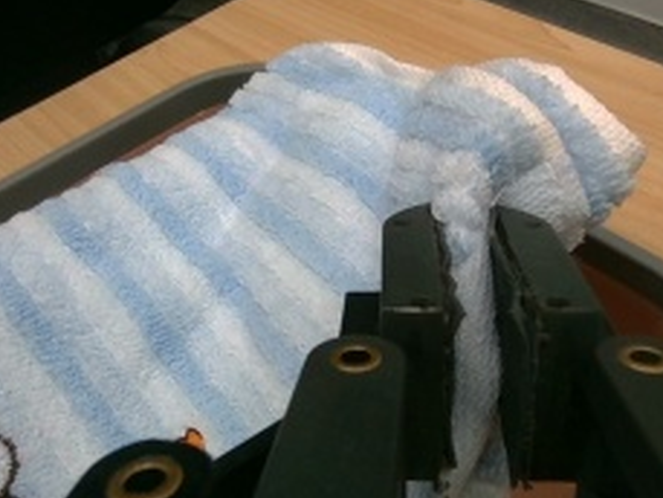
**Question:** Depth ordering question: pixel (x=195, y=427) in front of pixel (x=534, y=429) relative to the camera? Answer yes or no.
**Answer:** no

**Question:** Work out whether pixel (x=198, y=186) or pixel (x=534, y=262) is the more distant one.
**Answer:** pixel (x=198, y=186)

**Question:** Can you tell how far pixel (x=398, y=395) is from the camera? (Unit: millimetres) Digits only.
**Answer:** 64

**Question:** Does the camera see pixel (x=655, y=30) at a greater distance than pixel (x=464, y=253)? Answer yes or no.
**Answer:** yes

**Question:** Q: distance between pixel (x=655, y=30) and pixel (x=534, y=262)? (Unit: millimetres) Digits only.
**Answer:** 1400

